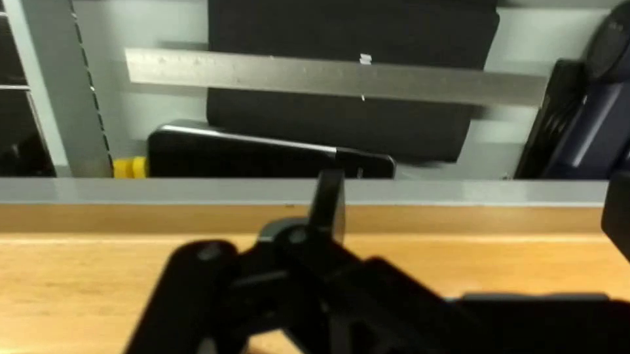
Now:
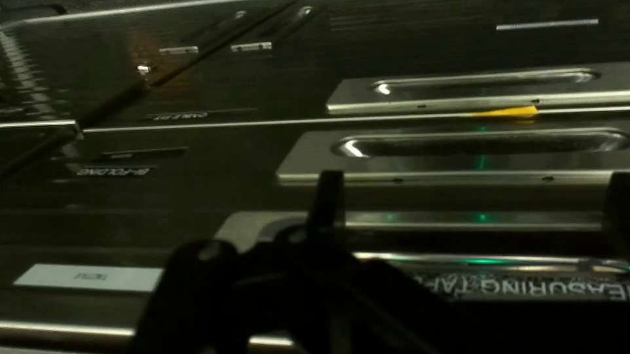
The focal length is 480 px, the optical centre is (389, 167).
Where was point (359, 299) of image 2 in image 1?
on the gripper
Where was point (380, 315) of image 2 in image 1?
on the gripper
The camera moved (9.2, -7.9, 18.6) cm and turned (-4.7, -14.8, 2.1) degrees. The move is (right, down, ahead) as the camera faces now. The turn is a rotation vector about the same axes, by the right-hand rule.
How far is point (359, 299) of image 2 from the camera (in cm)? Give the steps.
In image 1: it moves with the camera, so can't triangulate
Depth by eye ≈ 8.7 cm
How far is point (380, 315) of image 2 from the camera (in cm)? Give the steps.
In image 1: it moves with the camera, so can't triangulate
Depth by eye ≈ 8.3 cm
